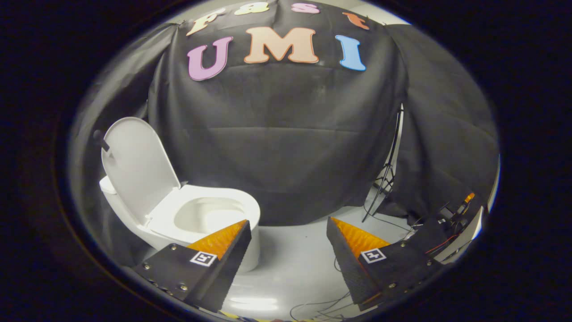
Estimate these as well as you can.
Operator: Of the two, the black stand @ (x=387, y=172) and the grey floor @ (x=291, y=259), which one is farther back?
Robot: the black stand
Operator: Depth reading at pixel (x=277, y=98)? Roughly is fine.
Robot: approximately 612 mm
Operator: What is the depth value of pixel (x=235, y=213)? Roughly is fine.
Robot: approximately 606 mm
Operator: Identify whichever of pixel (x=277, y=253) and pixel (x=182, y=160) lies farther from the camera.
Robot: pixel (x=182, y=160)
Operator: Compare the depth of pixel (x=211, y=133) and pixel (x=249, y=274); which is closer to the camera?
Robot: pixel (x=249, y=274)
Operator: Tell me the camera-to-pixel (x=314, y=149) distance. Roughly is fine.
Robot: approximately 734 mm
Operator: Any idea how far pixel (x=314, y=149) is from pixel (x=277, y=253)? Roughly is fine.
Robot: approximately 671 mm
